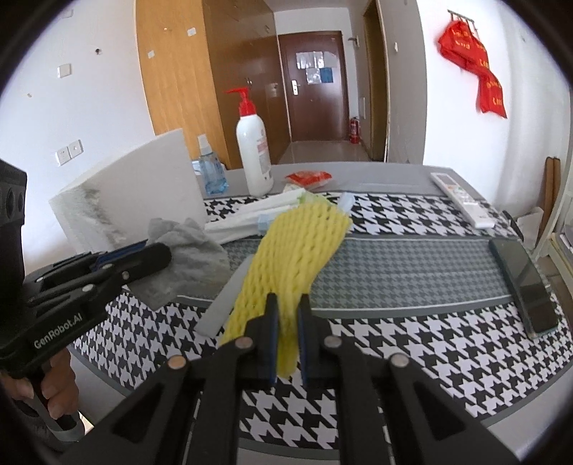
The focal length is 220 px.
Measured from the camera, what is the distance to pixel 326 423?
0.383 ft

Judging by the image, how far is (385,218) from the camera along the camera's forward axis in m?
0.296

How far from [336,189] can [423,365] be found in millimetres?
317

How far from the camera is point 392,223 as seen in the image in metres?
0.285

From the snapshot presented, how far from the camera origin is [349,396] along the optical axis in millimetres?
50

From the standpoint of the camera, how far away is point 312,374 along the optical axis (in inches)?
2.63

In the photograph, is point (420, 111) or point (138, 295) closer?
point (138, 295)

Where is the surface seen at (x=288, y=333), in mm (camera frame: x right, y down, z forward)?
(1, 48, 109)

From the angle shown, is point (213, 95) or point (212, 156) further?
point (213, 95)

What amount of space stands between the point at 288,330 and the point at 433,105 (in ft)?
4.521

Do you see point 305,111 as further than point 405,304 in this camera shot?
Yes

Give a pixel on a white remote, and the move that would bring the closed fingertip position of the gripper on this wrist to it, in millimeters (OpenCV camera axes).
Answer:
(462, 204), offset (290, -101, 144)

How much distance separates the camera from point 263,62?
1.922 metres

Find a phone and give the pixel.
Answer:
(526, 286)

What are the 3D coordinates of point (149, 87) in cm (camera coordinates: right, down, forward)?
(-100.5, -114.3, 105.2)

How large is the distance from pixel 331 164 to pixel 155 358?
19.20 inches

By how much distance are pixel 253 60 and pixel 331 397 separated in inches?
98.54

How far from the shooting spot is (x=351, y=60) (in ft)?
8.154

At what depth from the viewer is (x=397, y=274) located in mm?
215

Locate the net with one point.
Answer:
(297, 250)
